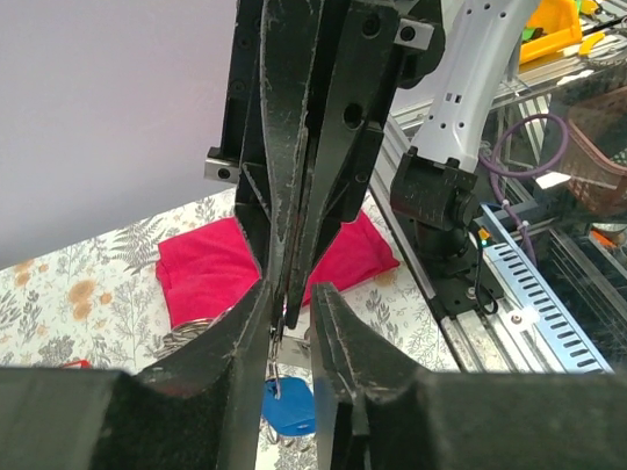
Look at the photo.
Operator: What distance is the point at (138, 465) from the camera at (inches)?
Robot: Close to 1.6 in.
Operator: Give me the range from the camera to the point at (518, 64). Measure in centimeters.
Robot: About 77.3 cm from the camera.
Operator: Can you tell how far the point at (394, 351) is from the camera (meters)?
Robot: The point at (394, 351) sits about 0.089 m away.
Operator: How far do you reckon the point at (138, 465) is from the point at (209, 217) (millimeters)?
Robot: Roughly 719 mm in a straight line.
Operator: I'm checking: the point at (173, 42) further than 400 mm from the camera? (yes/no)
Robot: Yes.
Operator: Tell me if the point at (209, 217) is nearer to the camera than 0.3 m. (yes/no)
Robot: No.
